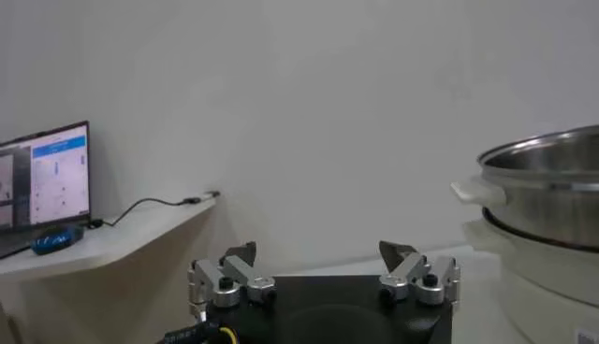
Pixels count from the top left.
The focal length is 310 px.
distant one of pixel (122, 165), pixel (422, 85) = pixel (122, 165)
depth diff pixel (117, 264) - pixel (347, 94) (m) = 0.16
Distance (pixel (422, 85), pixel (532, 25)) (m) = 0.22
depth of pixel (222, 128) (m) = 0.71
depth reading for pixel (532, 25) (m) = 0.58
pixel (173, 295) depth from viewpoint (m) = 0.79
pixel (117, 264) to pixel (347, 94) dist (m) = 0.73
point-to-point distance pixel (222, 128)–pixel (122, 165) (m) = 0.29
